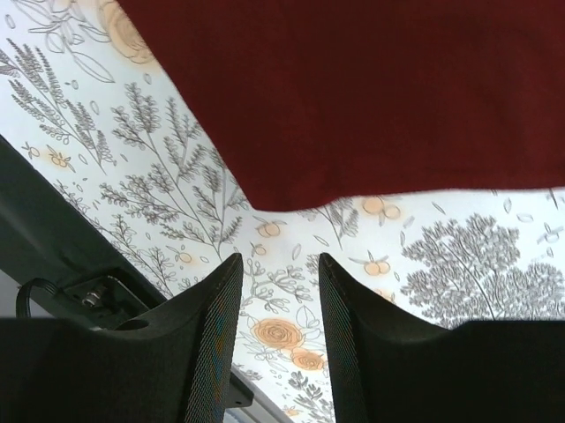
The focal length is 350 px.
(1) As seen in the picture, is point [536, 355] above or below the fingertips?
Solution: below
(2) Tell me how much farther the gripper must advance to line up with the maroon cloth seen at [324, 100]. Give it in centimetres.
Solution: about 5.4 cm
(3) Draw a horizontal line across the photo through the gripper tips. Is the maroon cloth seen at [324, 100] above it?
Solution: yes
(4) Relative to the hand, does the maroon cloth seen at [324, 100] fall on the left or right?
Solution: right
